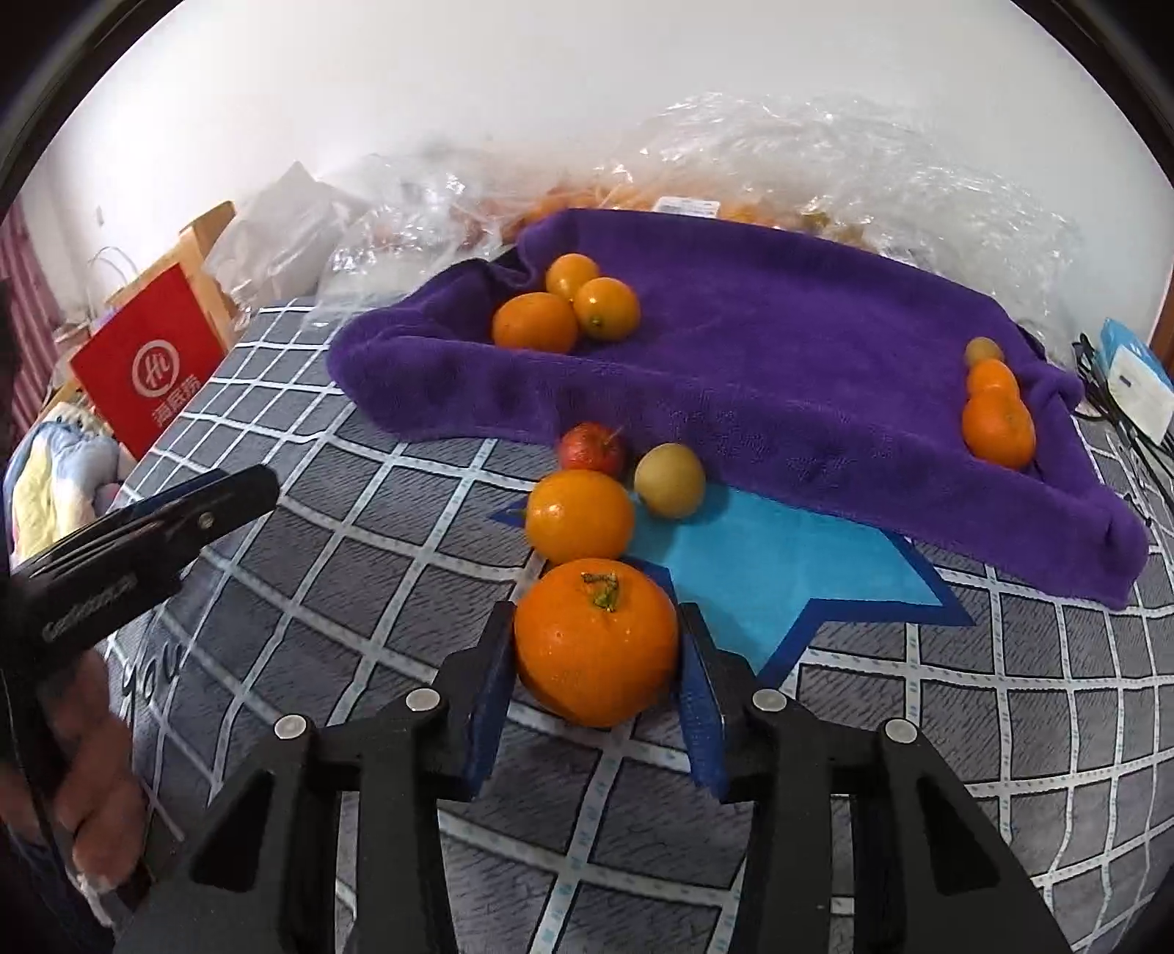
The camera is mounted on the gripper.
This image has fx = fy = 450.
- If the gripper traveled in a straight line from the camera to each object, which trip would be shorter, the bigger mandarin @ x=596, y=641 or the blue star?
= the bigger mandarin
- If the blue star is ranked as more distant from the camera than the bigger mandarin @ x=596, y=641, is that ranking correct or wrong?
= correct
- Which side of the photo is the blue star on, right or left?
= right
